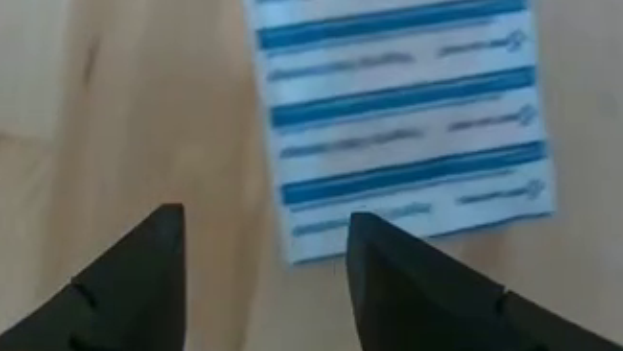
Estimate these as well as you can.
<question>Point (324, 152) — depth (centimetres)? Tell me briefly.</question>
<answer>About 12.8 centimetres from the camera.</answer>
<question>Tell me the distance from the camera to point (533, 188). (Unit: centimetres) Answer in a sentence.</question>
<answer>The depth is 14.0 centimetres.</answer>
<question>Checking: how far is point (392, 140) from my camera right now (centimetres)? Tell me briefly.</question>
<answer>Close to 13.1 centimetres.</answer>
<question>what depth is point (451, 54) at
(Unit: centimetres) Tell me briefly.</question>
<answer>Depth: 13.2 centimetres.</answer>
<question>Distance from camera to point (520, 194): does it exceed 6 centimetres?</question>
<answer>yes</answer>
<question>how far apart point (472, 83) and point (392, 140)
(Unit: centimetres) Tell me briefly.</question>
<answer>Just about 2.1 centimetres.</answer>
